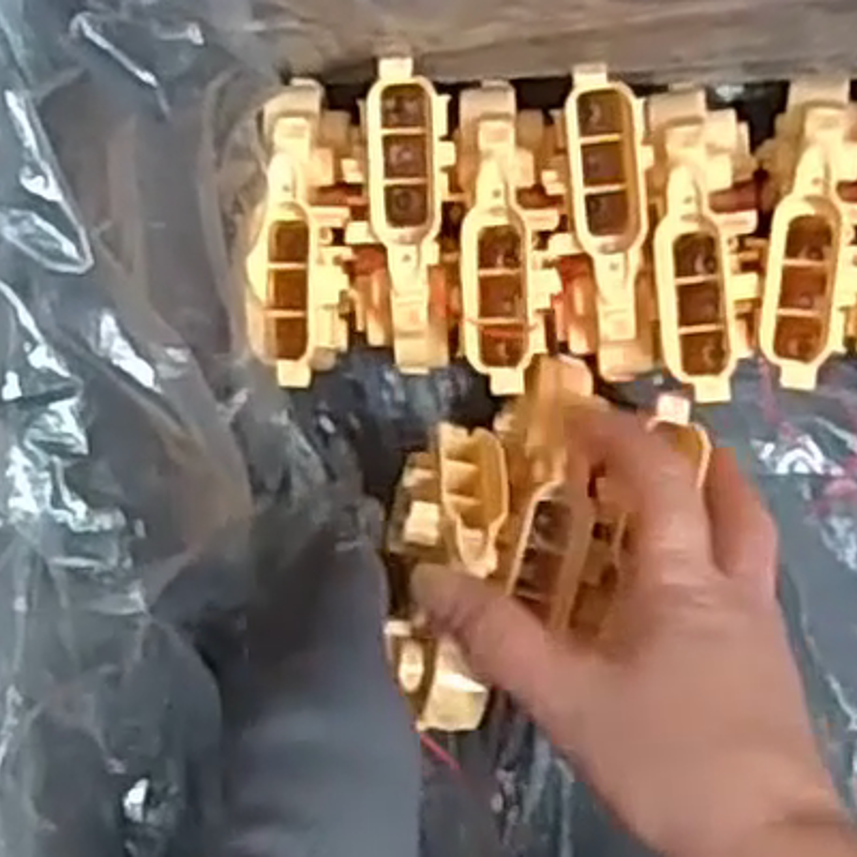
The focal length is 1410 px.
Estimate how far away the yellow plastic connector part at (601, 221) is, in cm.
47.1
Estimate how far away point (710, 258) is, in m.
0.45
